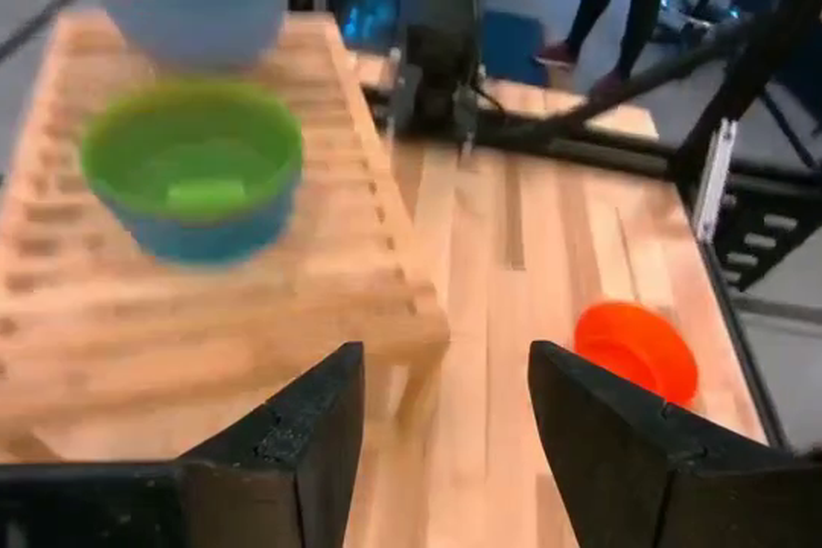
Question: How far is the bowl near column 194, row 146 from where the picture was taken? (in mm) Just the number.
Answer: 318

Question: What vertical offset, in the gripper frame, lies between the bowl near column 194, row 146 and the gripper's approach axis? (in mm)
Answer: up by 27

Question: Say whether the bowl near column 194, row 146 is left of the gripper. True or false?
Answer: True.

